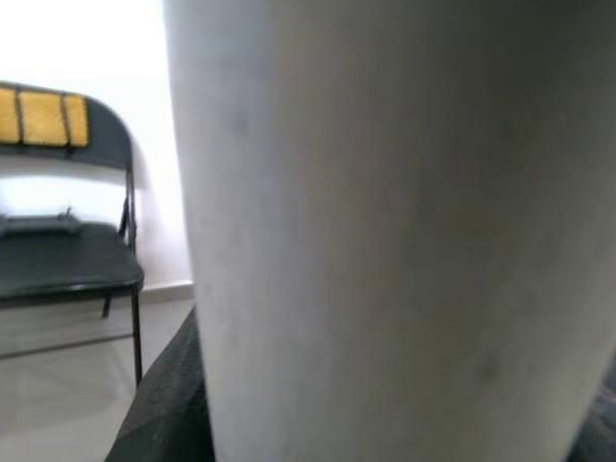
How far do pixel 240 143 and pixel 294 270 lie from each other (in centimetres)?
1.6

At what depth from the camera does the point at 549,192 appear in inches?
1.71

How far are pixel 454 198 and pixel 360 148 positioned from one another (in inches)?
0.43

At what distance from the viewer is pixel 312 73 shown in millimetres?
40

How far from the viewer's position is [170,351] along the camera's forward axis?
73 mm

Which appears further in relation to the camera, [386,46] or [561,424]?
[561,424]

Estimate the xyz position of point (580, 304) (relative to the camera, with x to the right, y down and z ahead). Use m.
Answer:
(0.032, 0.009, 0.050)

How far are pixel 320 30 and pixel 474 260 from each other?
0.028m

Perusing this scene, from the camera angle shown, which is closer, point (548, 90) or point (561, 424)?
point (548, 90)

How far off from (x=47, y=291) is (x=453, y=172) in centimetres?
92.4

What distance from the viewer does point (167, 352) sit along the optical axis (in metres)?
0.073

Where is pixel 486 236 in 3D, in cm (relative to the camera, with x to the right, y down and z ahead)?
(1.9, 0.1, 4.5)

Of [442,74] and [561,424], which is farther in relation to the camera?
[561,424]

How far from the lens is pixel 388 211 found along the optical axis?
0.044 meters

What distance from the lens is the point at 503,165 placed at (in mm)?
42

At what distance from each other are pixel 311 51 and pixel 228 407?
0.161ft

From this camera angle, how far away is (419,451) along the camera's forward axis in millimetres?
55

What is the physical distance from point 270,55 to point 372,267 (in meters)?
0.024

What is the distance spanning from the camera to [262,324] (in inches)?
2.08

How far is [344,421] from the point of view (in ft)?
0.176

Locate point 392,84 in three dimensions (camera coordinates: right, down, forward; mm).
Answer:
(8, -14, 40)
